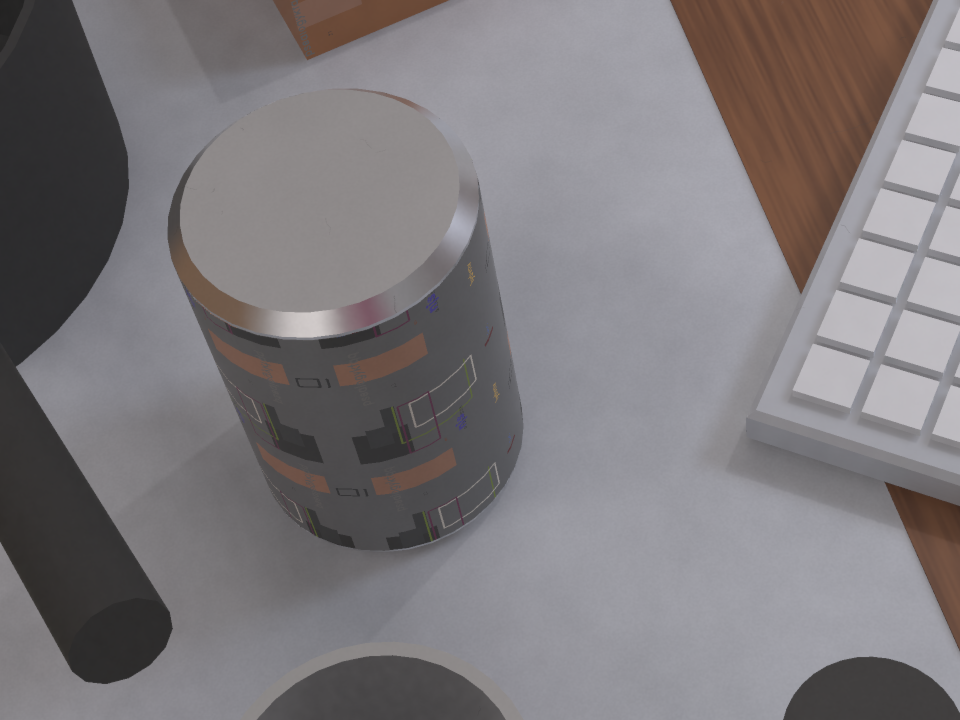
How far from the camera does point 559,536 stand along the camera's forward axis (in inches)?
19.68

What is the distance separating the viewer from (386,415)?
17.51 inches

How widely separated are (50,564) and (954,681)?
22.7 cm

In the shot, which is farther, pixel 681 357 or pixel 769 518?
pixel 681 357

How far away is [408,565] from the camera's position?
50.0 cm

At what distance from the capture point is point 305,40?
60.1 centimetres

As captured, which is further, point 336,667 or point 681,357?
point 681,357

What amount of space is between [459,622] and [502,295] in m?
0.11

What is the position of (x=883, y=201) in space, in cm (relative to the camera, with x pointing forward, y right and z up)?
(52.7, 11.4, 4.5)

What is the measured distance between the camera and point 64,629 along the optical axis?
364mm

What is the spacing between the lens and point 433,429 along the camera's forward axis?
458 millimetres

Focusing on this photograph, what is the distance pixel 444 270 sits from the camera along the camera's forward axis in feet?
1.38

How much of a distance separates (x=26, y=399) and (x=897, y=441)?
0.22m

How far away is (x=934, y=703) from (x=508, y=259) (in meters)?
0.27

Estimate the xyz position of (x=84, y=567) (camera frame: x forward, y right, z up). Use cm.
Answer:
(36.9, -7.8, -4.1)

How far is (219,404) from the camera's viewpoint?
53.7 centimetres

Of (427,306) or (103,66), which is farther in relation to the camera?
(103,66)
